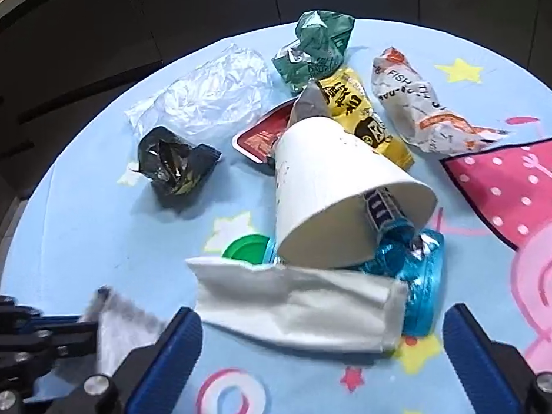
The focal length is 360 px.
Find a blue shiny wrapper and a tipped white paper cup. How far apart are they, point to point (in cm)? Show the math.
Blue shiny wrapper: pixel (418, 281), depth ≈ 17.9 cm
Tipped white paper cup: pixel (342, 199), depth ≈ 15.8 cm
Gap in the image plane ≈ 5.8 cm
Depth gap = 17.9 − 15.8 = 2.1 cm
Straight-line distance = √(gap in the image plane² + depth gap²) = √(5.8² + 2.1²) = 6.2 cm
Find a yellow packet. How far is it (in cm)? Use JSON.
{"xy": [359, 111], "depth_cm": 24.7}
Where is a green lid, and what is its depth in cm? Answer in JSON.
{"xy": [245, 249], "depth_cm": 21.8}
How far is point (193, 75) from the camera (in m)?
0.301
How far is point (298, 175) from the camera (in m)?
0.183
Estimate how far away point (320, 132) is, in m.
0.204
